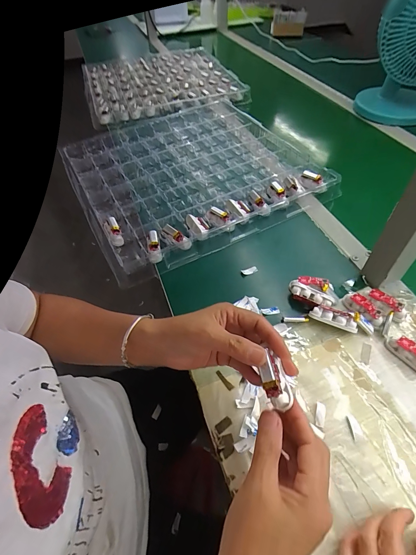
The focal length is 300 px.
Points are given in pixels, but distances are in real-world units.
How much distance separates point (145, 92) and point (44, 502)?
1.034 meters

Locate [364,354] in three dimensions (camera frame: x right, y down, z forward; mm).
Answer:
(204, 101, 385)

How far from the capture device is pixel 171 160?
2.292 feet

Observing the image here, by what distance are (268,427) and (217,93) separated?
94.7 cm

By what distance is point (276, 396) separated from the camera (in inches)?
10.34

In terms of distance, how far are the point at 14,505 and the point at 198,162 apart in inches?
25.36

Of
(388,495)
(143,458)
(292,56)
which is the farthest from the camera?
(292,56)

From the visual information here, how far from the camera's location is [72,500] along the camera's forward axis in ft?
0.867

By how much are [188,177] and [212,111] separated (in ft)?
0.987

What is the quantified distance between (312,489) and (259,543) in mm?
52

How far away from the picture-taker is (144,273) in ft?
1.551

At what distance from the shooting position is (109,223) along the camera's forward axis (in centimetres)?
53.9

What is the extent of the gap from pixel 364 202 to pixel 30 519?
4.449 ft

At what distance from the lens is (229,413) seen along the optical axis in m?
0.347

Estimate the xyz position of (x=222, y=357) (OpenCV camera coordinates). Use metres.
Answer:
(0.017, 0.089, 0.330)

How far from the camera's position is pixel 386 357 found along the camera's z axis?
383 mm

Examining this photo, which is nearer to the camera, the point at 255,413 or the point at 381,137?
the point at 255,413

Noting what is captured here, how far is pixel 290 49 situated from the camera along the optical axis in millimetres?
1197

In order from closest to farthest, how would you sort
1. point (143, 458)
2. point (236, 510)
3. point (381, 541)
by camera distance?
point (236, 510)
point (381, 541)
point (143, 458)

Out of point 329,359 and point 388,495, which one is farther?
point 329,359

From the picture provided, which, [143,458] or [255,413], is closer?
[255,413]

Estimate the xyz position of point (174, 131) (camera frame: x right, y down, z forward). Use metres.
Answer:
(-0.087, -0.380, 0.771)

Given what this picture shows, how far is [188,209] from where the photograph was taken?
56.3cm
